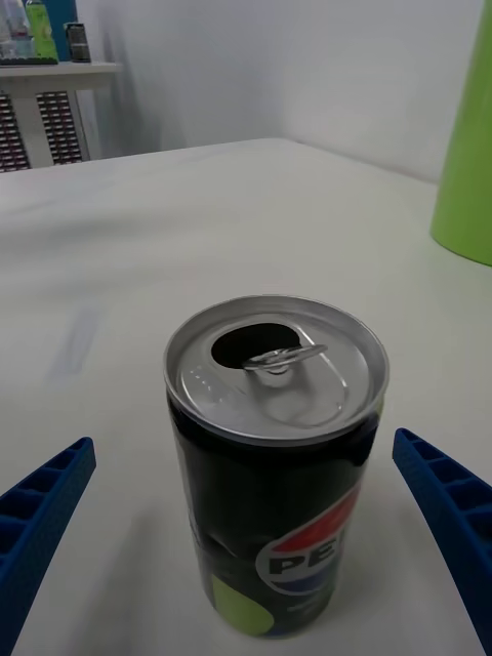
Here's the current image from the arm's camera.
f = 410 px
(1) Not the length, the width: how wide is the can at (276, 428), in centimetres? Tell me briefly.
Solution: The breadth of the can at (276, 428) is about 4.5 cm.
